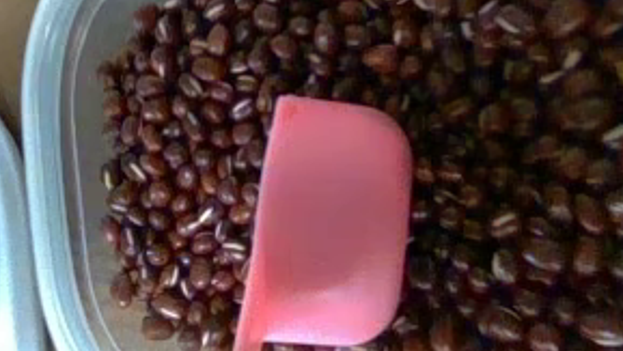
depth of the point at (72, 248):
18 cm.
3D dist the point at (617, 104) to the point at (251, 130):
8 cm.
closer: the point at (583, 119) or the point at (108, 74):
The point at (583, 119).
the point at (251, 130) z-depth:
16 cm.
